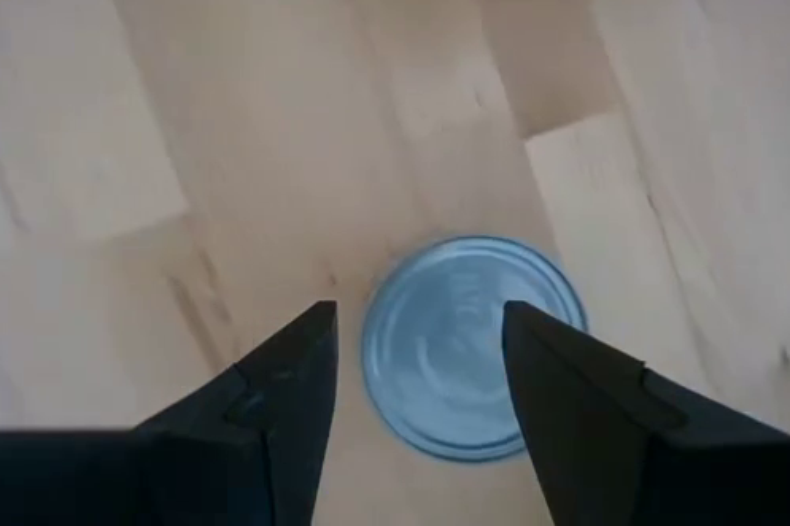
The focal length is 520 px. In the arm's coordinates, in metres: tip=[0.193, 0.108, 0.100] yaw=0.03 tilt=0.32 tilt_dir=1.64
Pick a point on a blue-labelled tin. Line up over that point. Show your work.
Blue-labelled tin: pixel (434, 317)
Where the gripper would land: (406, 276)
Gap right in the picture ~ 0.012 m
Gap up in the picture ~ -0.015 m
Picture right, in the arm's axes = (cos(yaw), sin(yaw)) = (cos(0.03), sin(0.03)) = (1.000, 0.030)
Picture up, in the arm's axes = (-sin(yaw), cos(yaw)) = (-0.030, 1.000)
Move = gap right * picture right + gap up * picture up = 0.012 * (1.000, 0.030) + (-0.015) * (-0.030, 1.000) = (0.012, -0.015) m
New position = tip + move = (0.193, 0.108) + (0.012, -0.015) = (0.205, 0.093) m
Distance to move = sqrt(0.012**2 + (-0.015)**2) = 0.019 m
Lined up to begin with (within 0.02 m)? 0.019 < 0.02, so yes
